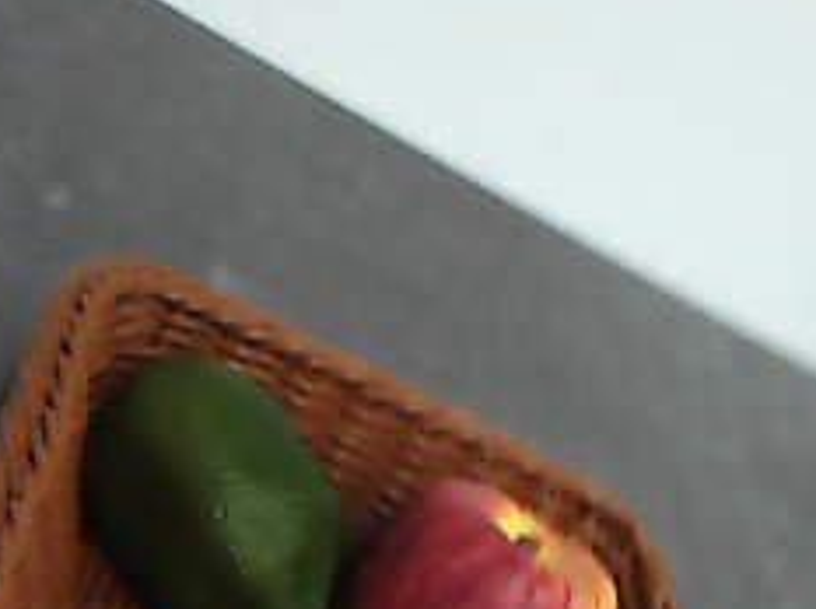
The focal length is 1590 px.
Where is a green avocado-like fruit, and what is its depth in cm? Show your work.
Pixel: (215, 512)
Endpoints: (129, 583), (301, 445)
Size in pixels = sqrt((301 - 129)^2 + (583 - 445)^2) = 221 px
Actual size ≈ 5.6 cm
Distance from the camera = focal length * actual size / size in pixels = 1590 * 5.6 / 221 = 40.3 cm
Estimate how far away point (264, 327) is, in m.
0.45
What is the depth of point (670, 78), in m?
0.75
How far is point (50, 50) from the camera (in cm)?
62.6
